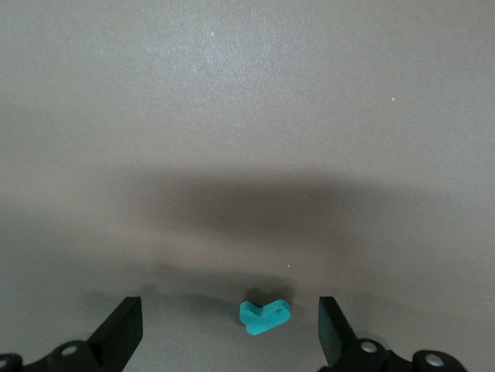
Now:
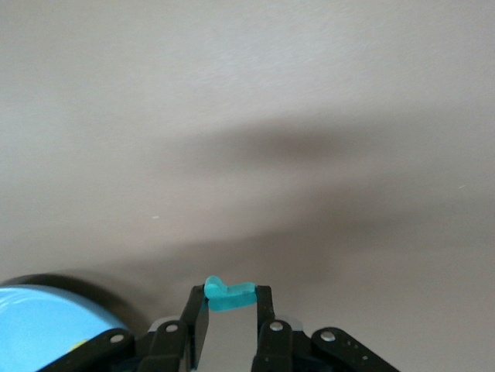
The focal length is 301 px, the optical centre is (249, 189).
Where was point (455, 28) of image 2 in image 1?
out of view
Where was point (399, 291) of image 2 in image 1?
[98, 181]
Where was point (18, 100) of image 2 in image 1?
out of view
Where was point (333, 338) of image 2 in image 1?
on the gripper
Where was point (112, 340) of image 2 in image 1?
on the gripper
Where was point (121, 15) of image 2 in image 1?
out of view
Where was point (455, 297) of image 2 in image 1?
[173, 218]
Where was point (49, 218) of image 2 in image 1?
out of view
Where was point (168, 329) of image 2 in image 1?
on the gripper
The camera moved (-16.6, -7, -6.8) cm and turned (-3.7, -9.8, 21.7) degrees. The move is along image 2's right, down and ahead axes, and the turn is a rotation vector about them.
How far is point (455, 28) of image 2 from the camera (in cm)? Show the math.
In image 1: out of view, so can't triangulate
Estimated depth ≈ 18.1 cm
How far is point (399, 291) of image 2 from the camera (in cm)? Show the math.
In image 1: (98, 181)
Lens distortion: small
Corrected for the turn = (98, 181) rotated by (3.7, 9.8, -21.7) degrees = (161, 207)
Parallax in x = 161 - 399 = -238 px
Pixels from centre = 161 - 249 = -88 px
Depth = (focal length · move right - pixels from centre · move ahead) / parallax = (301 · (-16.6) - (-88) · (-6.8)) / (-238) = (-4996.6 - 598.4) / (-238) = -5595 / (-238) = 23.5 cm
